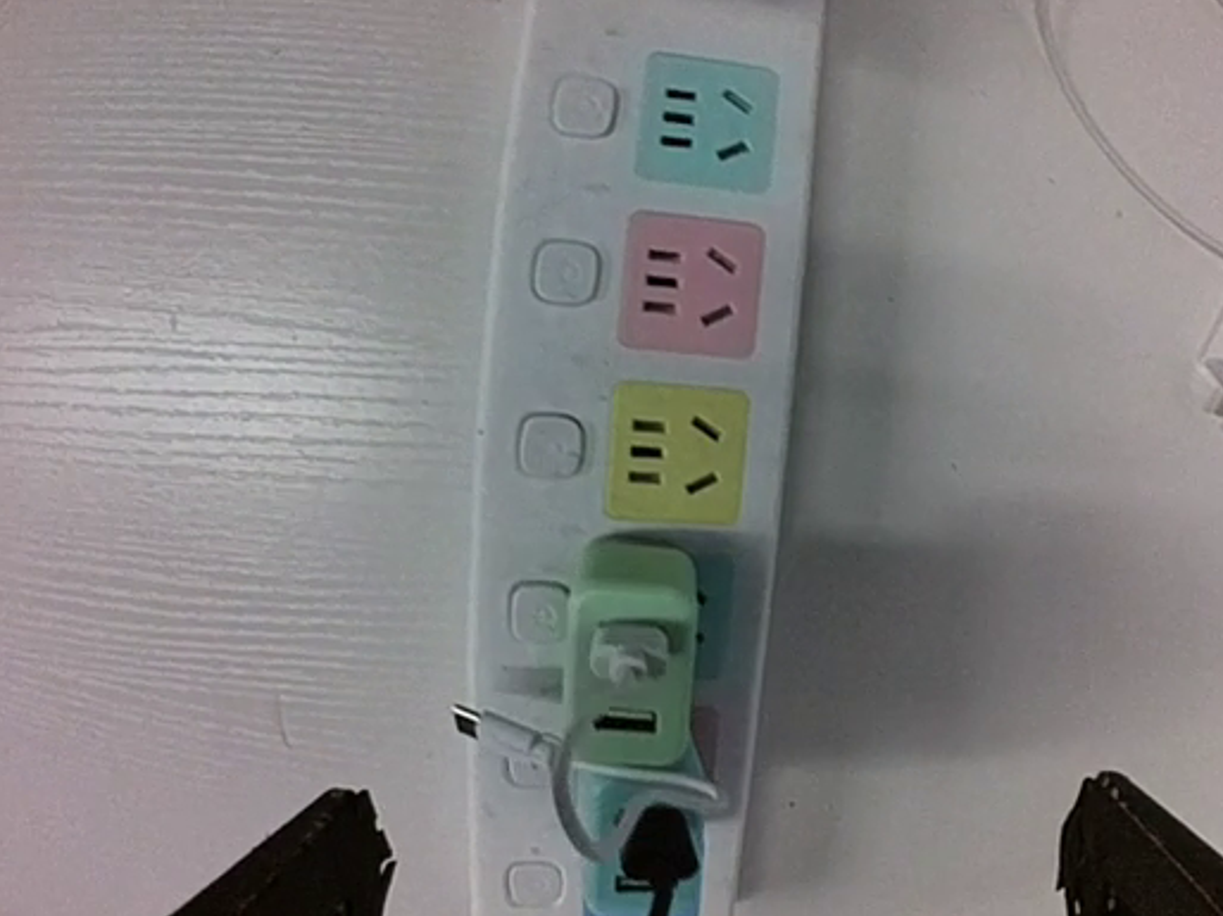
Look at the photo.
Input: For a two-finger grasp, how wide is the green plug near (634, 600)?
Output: 25 millimeters
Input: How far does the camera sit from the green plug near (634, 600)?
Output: 157 millimeters
